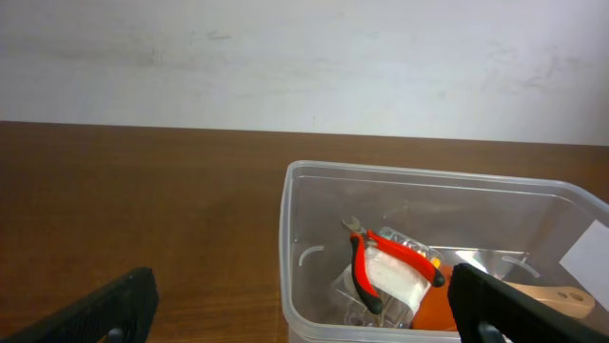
remaining stroke from the fingertips to the wooden handle ... 0.134 meters
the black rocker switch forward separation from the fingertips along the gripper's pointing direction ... not in the image
finger-to-white packet gap ... 0.204 meters
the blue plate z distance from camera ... not in frame
